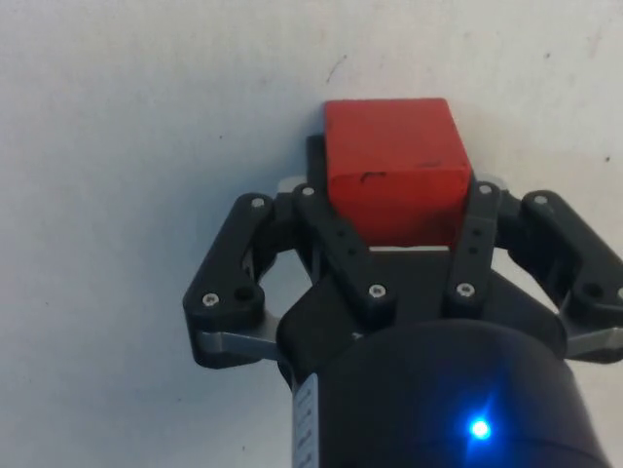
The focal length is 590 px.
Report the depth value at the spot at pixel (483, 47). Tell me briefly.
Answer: Roughly 9.0 in.
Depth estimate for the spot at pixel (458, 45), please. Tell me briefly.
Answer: That's 8.9 in.
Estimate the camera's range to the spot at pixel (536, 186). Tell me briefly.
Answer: It's 10.7 in away.
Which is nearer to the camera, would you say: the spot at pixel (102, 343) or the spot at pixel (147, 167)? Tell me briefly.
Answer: The spot at pixel (147, 167) is in front.
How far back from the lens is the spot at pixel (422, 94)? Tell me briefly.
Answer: 9.5 in or so.
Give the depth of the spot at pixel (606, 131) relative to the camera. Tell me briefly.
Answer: It's about 10.0 in away.
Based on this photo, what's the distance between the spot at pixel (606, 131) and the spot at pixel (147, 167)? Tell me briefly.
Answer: About 7.8 in, straight-line.
